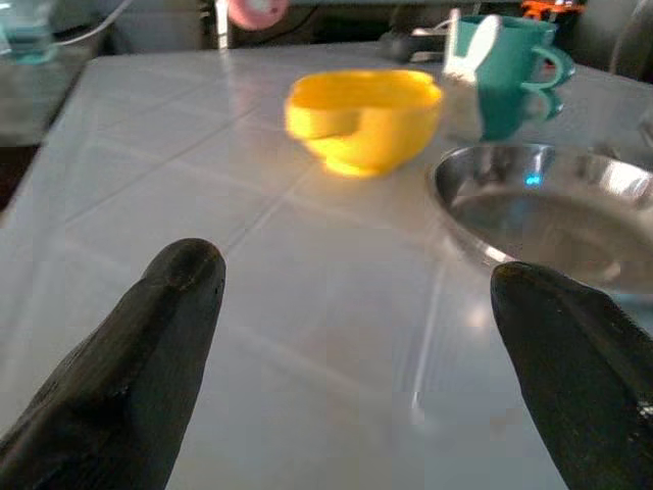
Prompt: Can you tell how far the bowl near (361, 116) is from the camera?
Options: 14 cm | 25 cm
Response: 25 cm

Prompt: How far back from the lens is the spot at pixel (131, 105)?
Options: 77 cm | 44 cm
Response: 44 cm

Prompt: what depth is the spot at pixel (430, 252) at
Options: 11 cm | 23 cm | 48 cm
Response: 23 cm

